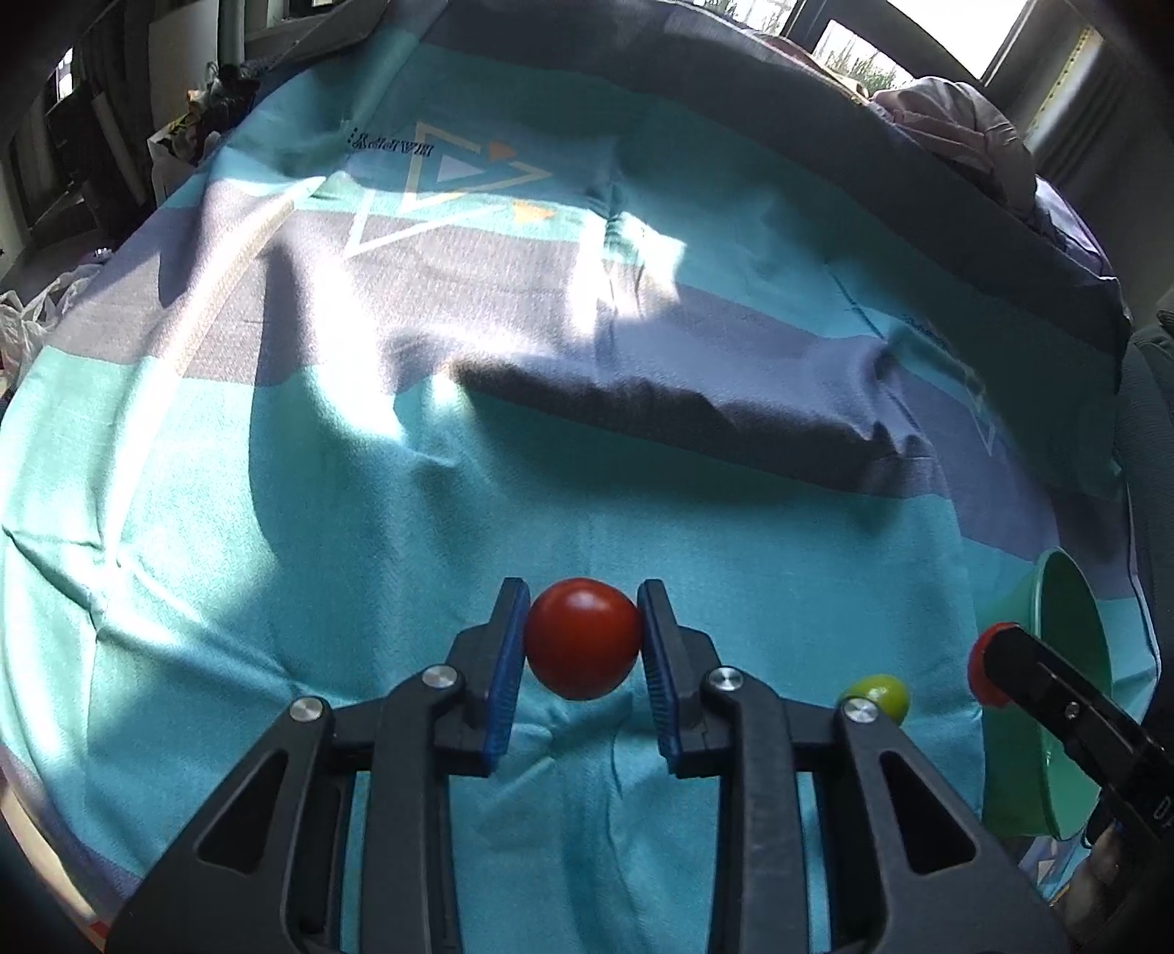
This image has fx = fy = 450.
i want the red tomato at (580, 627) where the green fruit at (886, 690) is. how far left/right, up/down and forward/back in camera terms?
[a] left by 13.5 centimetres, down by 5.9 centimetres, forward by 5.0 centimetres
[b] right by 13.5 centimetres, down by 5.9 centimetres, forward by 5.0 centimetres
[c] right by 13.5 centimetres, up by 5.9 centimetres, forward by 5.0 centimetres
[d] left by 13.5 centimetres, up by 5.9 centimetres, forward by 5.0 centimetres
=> b
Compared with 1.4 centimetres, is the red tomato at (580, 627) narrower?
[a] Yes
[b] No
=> b
